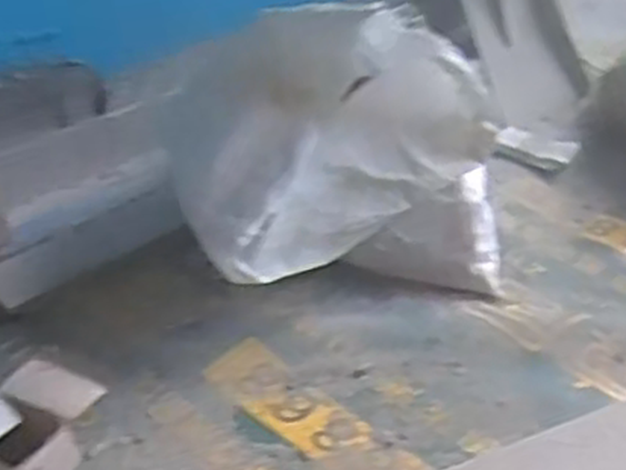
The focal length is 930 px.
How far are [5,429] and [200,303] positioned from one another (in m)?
0.25

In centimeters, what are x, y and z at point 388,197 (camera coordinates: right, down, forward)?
(7.7, -3.8, 93.9)

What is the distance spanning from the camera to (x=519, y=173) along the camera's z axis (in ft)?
4.04

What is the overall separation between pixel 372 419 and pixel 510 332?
0.607 ft

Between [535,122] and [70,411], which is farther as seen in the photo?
[535,122]

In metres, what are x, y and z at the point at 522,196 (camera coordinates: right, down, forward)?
(0.266, -0.049, 1.168)

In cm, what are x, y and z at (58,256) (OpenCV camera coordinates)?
(-26.3, 2.3, 96.6)

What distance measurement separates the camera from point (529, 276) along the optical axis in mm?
1013

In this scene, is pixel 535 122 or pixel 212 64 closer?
pixel 212 64

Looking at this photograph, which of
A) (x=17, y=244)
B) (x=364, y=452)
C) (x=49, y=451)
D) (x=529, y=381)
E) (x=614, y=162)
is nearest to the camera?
(x=49, y=451)

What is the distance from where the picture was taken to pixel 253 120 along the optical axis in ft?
2.89

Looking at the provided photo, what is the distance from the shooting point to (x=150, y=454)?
788 millimetres

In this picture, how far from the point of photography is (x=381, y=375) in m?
0.87

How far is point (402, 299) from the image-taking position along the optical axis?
95.1cm

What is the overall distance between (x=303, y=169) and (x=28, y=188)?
34.9cm

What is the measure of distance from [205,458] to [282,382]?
111 mm

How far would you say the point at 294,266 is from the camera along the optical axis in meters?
0.90

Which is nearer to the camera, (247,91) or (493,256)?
(247,91)

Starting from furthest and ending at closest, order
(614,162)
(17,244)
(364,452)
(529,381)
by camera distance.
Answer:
(614,162), (17,244), (529,381), (364,452)

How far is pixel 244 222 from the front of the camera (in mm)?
837

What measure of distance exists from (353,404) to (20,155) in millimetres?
471

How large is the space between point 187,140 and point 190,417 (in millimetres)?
256

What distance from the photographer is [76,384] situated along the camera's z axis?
2.553 ft
